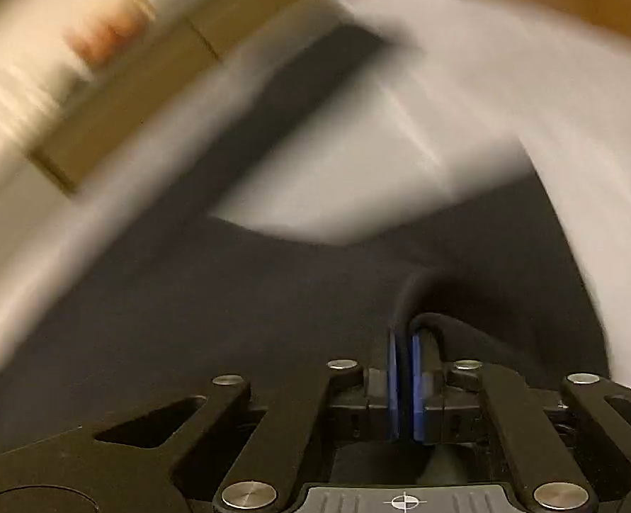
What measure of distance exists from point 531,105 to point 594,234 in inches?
3.93

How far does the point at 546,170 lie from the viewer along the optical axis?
23.6cm

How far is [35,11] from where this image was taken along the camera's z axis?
1.39m

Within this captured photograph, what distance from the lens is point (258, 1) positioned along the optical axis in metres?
1.28

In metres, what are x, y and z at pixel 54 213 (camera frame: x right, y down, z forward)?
(-0.797, -0.118, 1.450)

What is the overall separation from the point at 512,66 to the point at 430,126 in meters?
0.07

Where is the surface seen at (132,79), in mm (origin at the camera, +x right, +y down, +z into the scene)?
(-507, -463, 1305)

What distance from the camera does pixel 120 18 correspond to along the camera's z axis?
1351 mm

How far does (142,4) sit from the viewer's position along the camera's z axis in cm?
143.3

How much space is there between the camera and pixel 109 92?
1.30 meters

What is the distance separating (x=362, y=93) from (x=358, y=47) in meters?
0.07

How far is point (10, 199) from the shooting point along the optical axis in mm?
1384

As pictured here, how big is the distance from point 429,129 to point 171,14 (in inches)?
46.54

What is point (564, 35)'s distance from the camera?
288 mm

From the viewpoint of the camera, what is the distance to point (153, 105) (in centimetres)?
136.1

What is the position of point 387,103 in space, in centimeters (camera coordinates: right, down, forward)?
(4.6, -10.2, 33.9)

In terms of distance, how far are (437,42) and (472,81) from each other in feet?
0.23
